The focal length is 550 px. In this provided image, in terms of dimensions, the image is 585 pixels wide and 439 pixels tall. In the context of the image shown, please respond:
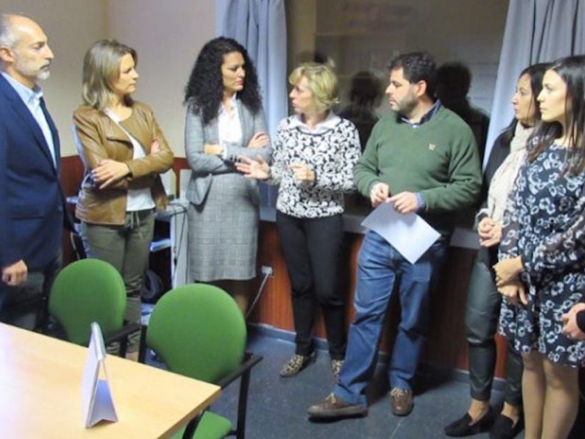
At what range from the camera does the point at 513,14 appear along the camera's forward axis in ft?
7.64

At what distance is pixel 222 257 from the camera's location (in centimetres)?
269

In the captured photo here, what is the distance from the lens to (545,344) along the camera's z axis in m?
1.69

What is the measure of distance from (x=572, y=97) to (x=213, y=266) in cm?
174

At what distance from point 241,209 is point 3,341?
4.30 ft

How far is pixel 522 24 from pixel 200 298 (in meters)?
1.79

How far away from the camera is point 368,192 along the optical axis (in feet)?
7.28

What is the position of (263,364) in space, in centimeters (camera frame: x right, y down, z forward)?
(-15, 76, 289)

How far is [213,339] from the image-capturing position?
66.3 inches

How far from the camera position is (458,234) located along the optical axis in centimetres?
258

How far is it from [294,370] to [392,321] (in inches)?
22.5

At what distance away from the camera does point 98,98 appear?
2.36m

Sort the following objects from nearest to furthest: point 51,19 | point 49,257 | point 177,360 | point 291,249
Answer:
1. point 177,360
2. point 49,257
3. point 291,249
4. point 51,19

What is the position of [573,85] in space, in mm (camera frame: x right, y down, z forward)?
(822, -393, 1565)

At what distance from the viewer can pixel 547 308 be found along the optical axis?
66.2 inches

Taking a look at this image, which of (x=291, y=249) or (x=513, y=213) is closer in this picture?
(x=513, y=213)

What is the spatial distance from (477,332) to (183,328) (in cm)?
120

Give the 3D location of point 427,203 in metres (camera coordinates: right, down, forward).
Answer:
(0.53, -0.06, 2.10)

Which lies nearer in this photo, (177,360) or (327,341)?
(177,360)

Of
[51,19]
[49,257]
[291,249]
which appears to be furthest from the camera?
[51,19]

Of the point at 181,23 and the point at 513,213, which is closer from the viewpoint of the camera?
the point at 513,213

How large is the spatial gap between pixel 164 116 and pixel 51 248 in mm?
1441

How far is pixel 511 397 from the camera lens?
2229 mm
